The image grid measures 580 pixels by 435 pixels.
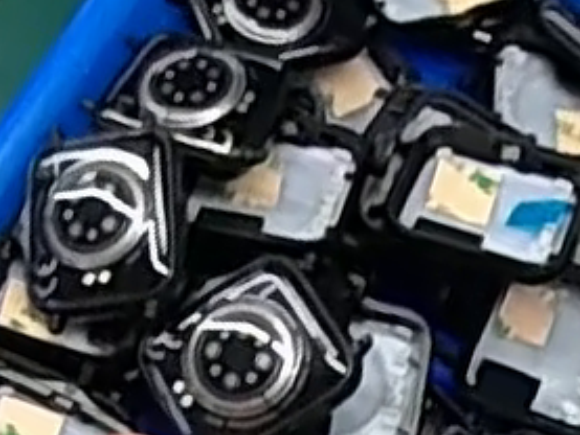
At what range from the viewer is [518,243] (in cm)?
30.2

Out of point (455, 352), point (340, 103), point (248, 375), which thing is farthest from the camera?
point (340, 103)

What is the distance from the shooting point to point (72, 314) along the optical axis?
0.28 meters

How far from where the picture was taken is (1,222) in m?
0.30

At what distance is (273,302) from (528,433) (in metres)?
0.07

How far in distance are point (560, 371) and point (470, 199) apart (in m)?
0.05

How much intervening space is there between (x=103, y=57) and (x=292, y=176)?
0.175 feet

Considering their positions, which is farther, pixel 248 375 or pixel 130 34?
pixel 130 34

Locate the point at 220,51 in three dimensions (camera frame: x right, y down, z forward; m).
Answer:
(-0.016, -0.039, 0.315)

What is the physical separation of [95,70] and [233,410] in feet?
0.30

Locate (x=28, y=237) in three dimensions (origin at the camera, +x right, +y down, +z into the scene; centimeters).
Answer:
(-5.7, 0.4, 28.9)

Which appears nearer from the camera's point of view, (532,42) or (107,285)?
(107,285)

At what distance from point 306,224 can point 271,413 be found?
49 millimetres

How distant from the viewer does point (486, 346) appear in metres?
0.31

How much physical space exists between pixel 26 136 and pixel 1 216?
2.0 cm

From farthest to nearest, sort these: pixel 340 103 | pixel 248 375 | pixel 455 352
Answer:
pixel 340 103 > pixel 455 352 > pixel 248 375

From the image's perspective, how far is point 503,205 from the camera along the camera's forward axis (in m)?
0.31

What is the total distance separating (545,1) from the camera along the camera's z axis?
0.35 meters

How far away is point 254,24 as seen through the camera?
13.10 inches

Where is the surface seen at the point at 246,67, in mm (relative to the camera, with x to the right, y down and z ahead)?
(-10, -35, 311)

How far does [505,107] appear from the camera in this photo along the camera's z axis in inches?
13.55

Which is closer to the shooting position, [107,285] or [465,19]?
[107,285]

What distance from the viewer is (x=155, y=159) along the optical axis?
0.29 m
